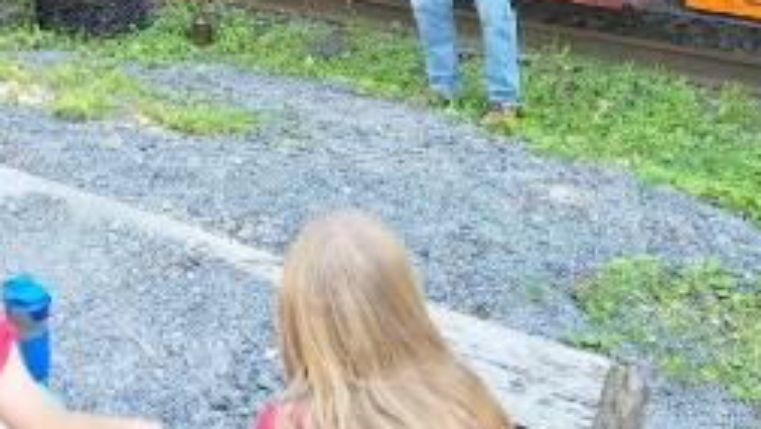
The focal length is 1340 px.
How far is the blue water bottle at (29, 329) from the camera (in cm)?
304.1
